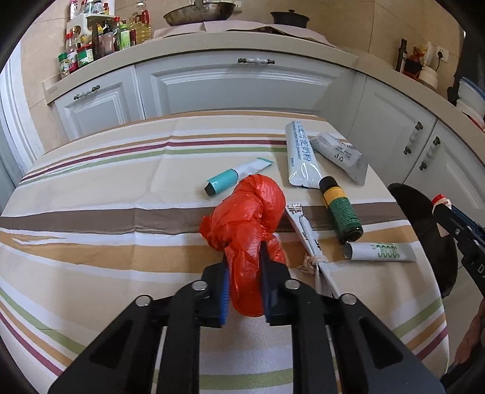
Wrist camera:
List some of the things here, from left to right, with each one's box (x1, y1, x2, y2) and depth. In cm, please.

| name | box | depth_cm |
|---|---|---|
| teal and white tube | [205, 158, 274, 196] | 17.1 |
| white plastic packet | [285, 121, 323, 189] | 19.5 |
| white plastic packet | [310, 132, 368, 186] | 18.8 |
| green bottle | [319, 176, 363, 243] | 13.5 |
| white plastic packet | [343, 242, 416, 261] | 12.6 |

